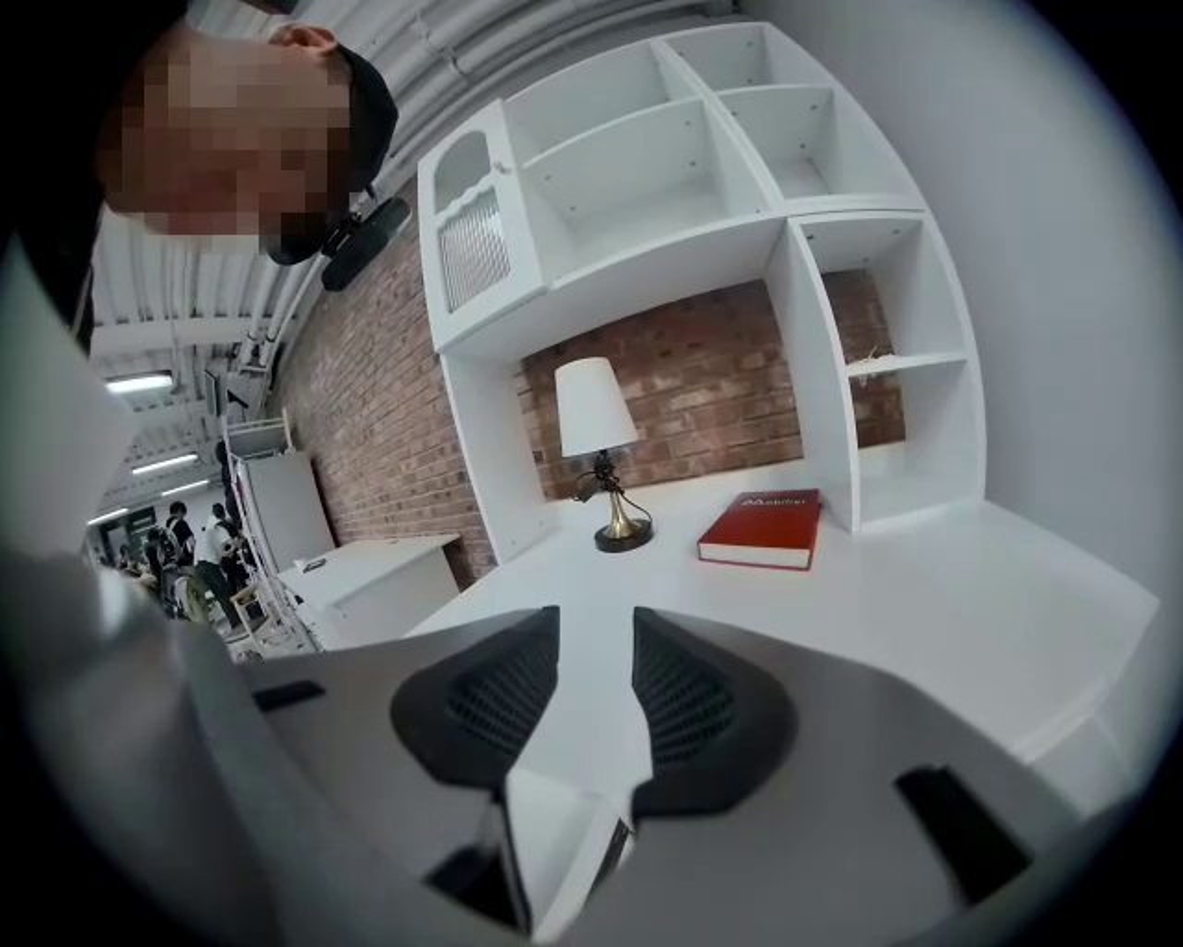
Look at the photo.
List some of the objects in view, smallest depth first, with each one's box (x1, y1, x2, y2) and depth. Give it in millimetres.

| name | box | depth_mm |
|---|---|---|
| red book | [699, 490, 821, 570] | 397 |
| white table lamp | [555, 357, 652, 553] | 506 |
| white desk | [279, 535, 458, 649] | 717 |

